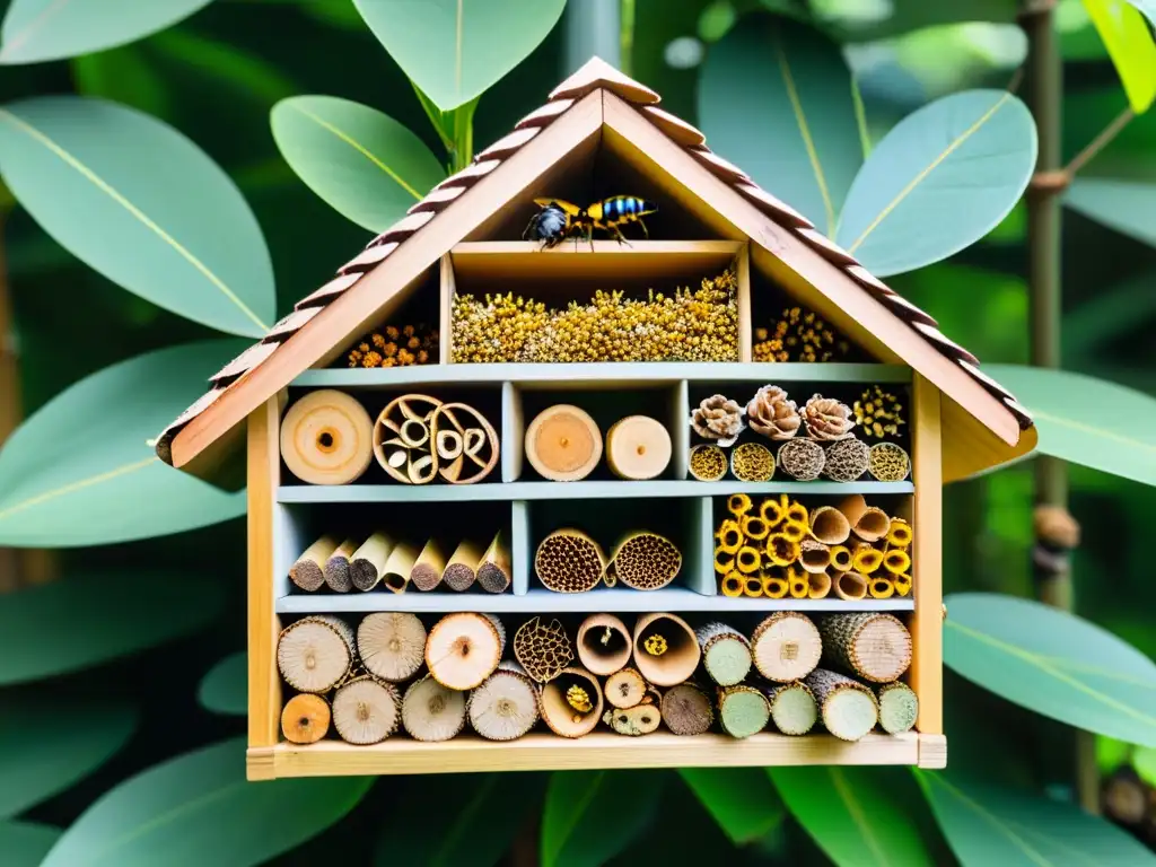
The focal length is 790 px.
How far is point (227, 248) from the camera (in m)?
0.459
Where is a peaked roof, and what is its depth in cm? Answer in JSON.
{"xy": [517, 175], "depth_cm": 34.3}
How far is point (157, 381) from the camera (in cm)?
46.7
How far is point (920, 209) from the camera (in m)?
0.446
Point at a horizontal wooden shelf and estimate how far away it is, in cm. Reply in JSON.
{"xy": [584, 755], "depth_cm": 35.1}
